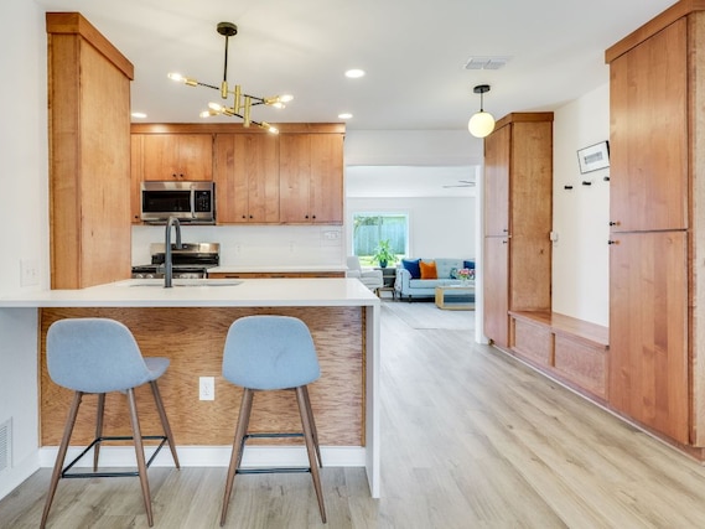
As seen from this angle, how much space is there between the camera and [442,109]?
14.5ft

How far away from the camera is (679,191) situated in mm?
2482

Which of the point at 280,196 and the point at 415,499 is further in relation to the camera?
the point at 280,196

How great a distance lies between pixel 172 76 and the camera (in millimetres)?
2399

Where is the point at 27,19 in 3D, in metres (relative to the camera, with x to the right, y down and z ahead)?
(-1.67, -1.26, 2.32)

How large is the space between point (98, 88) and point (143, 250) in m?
2.83

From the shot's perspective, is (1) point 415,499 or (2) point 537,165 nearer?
(1) point 415,499

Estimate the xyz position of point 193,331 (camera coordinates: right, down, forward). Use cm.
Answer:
(-83, 35, 239)

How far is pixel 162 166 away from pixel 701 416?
197 inches

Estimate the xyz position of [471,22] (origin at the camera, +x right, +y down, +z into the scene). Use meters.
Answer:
(0.70, -1.43, 2.70)

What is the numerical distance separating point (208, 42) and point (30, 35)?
0.98 metres

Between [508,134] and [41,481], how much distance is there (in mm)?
4601

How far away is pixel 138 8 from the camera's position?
98.0 inches

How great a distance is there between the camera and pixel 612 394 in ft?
10.1

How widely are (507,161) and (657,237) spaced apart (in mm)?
2217

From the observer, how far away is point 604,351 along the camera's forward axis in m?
3.18

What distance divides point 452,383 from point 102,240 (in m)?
2.83

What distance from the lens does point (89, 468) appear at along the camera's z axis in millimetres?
2356

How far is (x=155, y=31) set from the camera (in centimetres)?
276

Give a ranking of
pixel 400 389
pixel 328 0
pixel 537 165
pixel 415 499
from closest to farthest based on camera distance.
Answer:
pixel 415 499
pixel 328 0
pixel 400 389
pixel 537 165

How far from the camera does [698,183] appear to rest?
242 cm

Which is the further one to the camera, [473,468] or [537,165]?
[537,165]

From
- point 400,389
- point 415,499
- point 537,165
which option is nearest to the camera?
point 415,499
